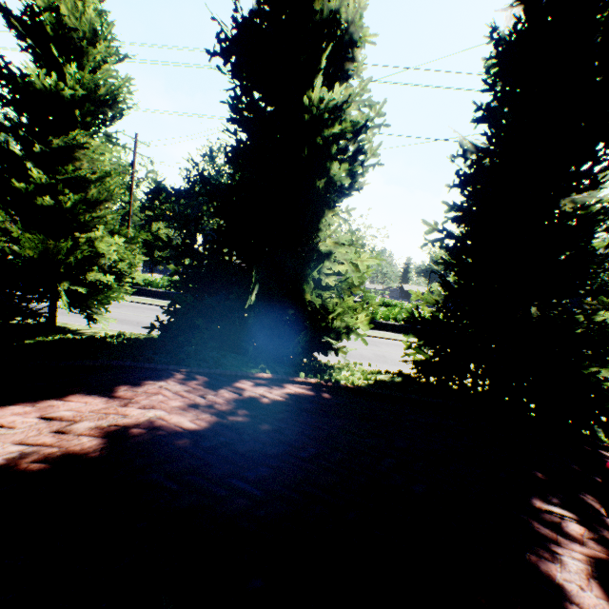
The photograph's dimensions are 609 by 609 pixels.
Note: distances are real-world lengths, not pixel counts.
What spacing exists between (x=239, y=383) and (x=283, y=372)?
3.82 ft

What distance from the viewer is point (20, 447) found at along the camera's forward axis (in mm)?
2355

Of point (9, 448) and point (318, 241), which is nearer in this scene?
point (9, 448)

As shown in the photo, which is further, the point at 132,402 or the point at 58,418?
the point at 132,402

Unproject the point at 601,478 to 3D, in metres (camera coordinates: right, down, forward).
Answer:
(2.67, 1.56, 2.73)

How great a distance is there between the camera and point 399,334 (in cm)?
2331

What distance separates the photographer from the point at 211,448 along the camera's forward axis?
2764mm

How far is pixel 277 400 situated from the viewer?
4.30 m

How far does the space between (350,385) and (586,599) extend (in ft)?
11.8

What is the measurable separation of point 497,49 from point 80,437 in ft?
32.8

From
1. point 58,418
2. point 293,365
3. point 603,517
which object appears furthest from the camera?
point 293,365

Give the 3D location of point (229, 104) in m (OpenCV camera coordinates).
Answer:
(-1.83, -4.90, 7.44)

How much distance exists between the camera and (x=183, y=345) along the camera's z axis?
19.0ft

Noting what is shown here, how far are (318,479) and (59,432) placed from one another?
2272mm

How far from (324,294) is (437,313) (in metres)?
3.59

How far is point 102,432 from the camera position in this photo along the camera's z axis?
8.86 feet

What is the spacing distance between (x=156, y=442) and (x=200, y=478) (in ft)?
2.01

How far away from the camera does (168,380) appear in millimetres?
4121

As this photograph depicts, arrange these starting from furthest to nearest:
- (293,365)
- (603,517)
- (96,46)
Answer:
(96,46)
(293,365)
(603,517)

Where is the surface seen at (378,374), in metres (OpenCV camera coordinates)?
(1.61, 1.53, 6.66)

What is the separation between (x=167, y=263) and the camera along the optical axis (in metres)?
6.33

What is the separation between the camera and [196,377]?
4.47m

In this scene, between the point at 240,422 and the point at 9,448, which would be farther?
the point at 240,422
